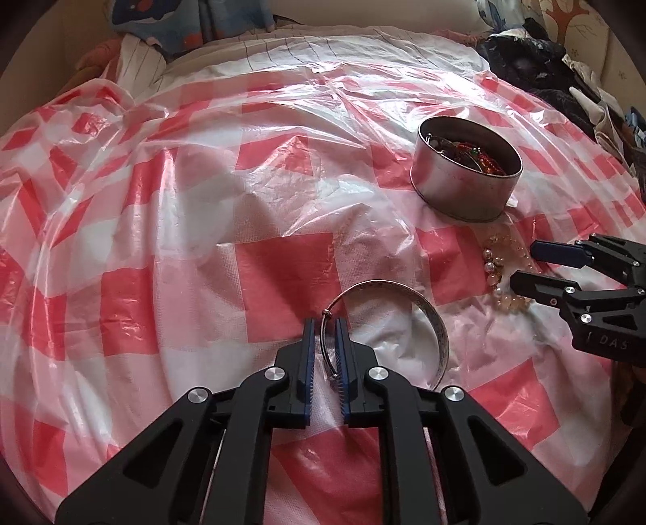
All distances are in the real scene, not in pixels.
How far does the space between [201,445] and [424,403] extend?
6.8cm

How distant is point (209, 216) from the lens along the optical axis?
0.439 feet

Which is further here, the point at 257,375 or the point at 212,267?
the point at 212,267

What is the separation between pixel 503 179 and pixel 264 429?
0.195 meters

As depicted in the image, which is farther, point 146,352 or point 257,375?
point 146,352

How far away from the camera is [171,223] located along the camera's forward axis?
0.135 m

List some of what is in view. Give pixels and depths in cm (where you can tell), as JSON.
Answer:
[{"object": "bracelet", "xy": [501, 267]}, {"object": "silver bangle", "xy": [432, 317]}, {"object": "red-and-white checked plastic sheet", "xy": [162, 210], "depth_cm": 14.0}, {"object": "tin", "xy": [460, 190], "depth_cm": 15.8}]

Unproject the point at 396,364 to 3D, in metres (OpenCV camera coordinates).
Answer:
(0.037, 0.050, 0.111)

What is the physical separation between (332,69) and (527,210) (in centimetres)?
37.1

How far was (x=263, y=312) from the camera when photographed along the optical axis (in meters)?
0.113

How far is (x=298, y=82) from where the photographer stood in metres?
0.315

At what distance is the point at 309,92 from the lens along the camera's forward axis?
271mm

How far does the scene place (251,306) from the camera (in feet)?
0.372

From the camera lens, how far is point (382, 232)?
0.463 feet

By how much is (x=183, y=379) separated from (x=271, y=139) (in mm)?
180

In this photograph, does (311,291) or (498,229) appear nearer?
(311,291)

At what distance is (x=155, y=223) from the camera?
135 millimetres

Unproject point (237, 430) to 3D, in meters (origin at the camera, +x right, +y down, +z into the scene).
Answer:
(-0.021, 0.042, 0.050)
